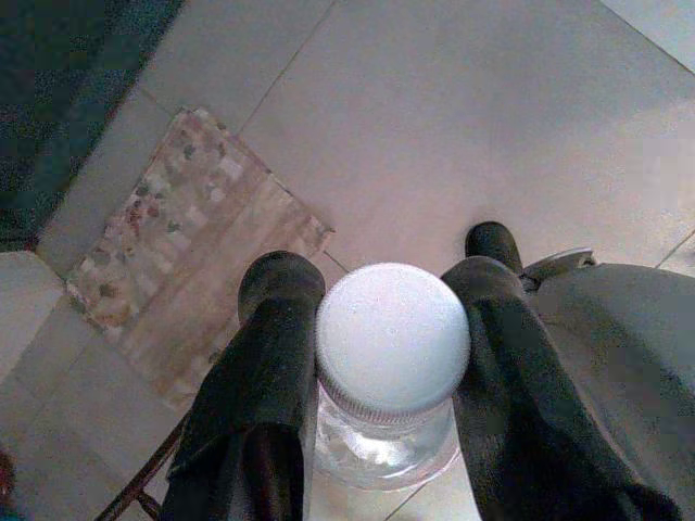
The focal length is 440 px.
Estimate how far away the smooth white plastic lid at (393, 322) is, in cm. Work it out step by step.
Real size ≈ 2.8 cm
Opposite edges: (393, 264), (393, 418)
Size in the image = 418 − 264 = 154 px
Distance from the camera = focal length × real size ÷ size in the image = 440 × 2.8 ÷ 154 = 8.0 cm
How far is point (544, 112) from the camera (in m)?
0.580
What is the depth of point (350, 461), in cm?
10.7
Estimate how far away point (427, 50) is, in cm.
60.2
